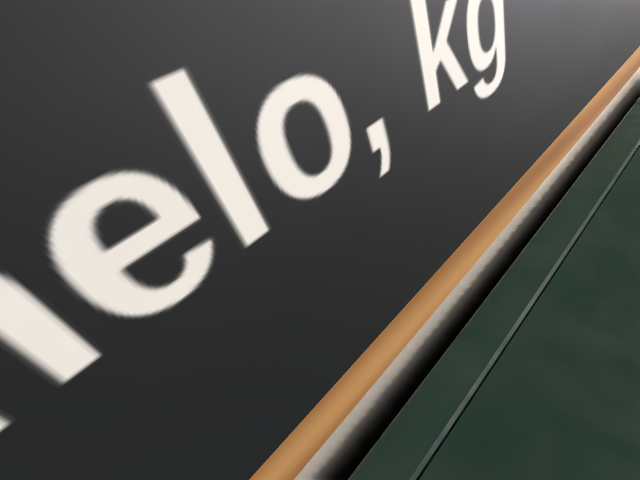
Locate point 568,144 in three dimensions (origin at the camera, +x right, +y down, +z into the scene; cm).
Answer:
(18.2, -7.0, 24.3)

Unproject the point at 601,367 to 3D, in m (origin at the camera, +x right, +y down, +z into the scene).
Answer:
(0.167, 0.075, 0.197)

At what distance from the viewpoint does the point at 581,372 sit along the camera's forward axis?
198 millimetres

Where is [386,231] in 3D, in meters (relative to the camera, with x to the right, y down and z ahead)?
(0.027, -0.003, 0.133)

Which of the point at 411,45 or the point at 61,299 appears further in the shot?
the point at 411,45

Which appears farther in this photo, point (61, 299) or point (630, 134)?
point (630, 134)

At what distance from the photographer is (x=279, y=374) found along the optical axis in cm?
11.4

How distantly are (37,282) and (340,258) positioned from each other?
0.083 m

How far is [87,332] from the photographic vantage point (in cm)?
7.4

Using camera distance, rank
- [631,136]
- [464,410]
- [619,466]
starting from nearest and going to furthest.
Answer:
[619,466] → [464,410] → [631,136]

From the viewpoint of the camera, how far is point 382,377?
233 millimetres

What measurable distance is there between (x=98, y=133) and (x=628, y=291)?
1.008 feet

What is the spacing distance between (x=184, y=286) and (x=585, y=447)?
21.3cm

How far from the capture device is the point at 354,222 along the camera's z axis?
0.393 feet

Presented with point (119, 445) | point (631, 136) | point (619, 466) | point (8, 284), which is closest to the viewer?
point (8, 284)

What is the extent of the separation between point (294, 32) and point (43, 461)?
119mm

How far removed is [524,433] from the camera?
184 mm

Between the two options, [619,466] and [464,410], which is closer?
[619,466]

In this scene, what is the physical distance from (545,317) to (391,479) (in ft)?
0.492

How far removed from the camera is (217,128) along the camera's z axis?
0.082 meters

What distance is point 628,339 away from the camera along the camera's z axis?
20.4cm

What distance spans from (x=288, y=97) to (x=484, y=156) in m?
0.120

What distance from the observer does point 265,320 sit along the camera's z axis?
4.13 inches
